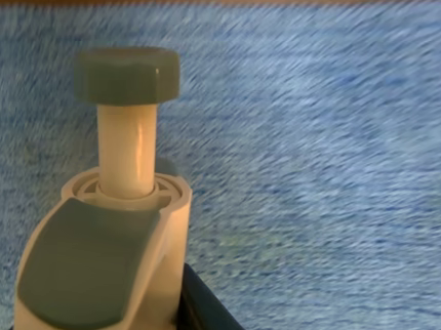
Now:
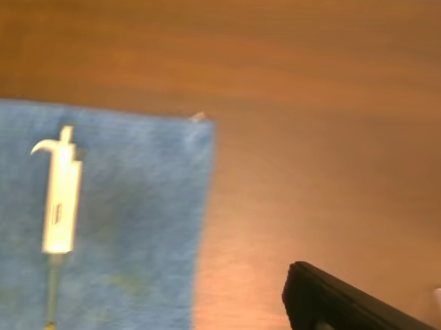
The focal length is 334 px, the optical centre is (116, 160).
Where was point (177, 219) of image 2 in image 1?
[426, 301]
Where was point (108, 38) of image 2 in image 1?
out of view
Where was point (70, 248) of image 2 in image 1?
out of view
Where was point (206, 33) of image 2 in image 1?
out of view
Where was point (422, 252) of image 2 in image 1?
out of view
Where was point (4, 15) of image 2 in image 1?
out of view
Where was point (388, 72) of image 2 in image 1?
out of view
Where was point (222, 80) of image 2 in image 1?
out of view
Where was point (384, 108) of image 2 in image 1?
out of view
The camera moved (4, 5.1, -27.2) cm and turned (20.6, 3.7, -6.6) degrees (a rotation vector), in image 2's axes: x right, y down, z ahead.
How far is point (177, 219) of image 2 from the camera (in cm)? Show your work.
Same point in image 1: (426, 301)
Lens distortion: small
Corrected for the turn = (426, 301) rotated by (-20.6, -3.7, 6.6) degrees = (438, 506)
Shift in y = 506 - 219 = 287 px
Pixels from centre = 506 - 160 = 346 px
Depth = (focal length · move down - pixels from centre · move ahead) / shift = (334 · 5.1 - 346 · (-27.2)) / 287 = (1703.4 - (-9411.2)) / 287 = 11114.6 / 287 = 38.7 cm
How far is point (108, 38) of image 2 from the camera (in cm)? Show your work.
Same point in image 1: out of view, so can't triangulate
Depth by eye ≈ 41.4 cm
